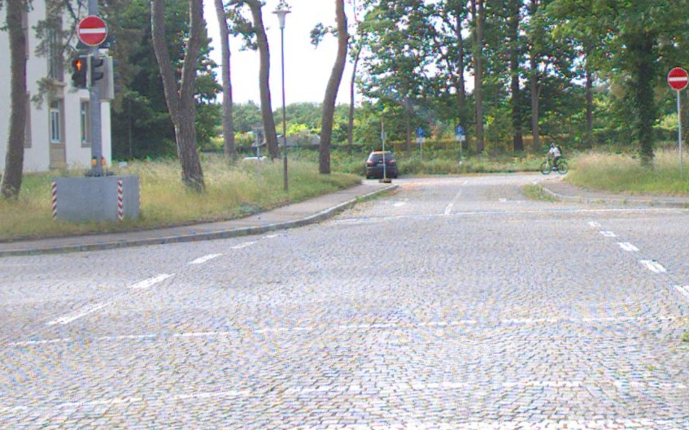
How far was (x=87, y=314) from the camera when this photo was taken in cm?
1379

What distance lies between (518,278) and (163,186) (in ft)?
80.2

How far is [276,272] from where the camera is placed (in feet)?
56.0

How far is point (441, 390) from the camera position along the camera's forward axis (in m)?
8.29

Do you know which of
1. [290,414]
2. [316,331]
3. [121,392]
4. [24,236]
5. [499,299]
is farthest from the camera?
[24,236]

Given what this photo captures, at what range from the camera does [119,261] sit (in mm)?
20965

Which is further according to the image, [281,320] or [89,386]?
[281,320]

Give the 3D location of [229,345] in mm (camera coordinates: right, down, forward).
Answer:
(-913, 993, 10891)

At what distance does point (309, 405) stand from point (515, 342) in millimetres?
2580

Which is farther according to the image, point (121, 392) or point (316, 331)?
point (316, 331)

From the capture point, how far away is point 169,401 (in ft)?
28.0

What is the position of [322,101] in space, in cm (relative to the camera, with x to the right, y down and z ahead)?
(-93, -469, 5741)

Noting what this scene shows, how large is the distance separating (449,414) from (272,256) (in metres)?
12.0

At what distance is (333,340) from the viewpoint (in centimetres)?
1073

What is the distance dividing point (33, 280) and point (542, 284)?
7185 mm

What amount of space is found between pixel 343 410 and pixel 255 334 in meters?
3.64

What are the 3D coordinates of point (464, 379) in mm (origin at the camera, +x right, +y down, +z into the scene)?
(791, 1039, 8732)

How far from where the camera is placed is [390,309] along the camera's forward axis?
12582mm

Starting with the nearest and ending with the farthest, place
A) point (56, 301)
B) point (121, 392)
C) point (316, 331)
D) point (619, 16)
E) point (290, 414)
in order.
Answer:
point (290, 414) < point (121, 392) < point (316, 331) < point (56, 301) < point (619, 16)

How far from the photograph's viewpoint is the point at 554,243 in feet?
65.0

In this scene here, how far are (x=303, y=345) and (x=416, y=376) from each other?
207 cm

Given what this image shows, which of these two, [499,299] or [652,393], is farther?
[499,299]

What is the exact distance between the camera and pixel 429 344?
10200 mm
